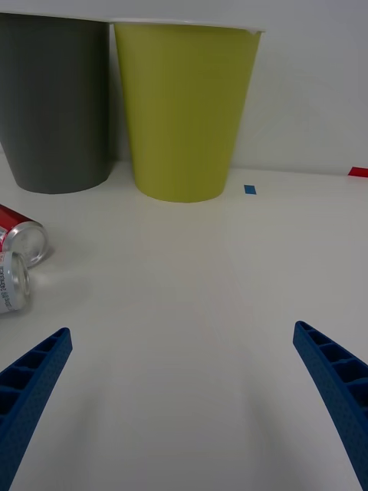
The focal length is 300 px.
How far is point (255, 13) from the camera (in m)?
0.467
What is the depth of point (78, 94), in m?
0.399
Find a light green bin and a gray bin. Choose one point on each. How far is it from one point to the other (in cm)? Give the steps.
Light green bin: pixel (188, 108), depth ≈ 38.1 cm
Gray bin: pixel (54, 103), depth ≈ 39.0 cm
Gap in the image plane ≈ 17.5 cm
Depth gap = 39.0 − 38.1 = 0.9 cm
Total distance = √(gap in the image plane² + depth gap²) = √(17.5² + 0.9²) = 17.5 cm
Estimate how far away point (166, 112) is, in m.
0.387
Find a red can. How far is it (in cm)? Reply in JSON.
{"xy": [20, 232], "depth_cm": 29.8}
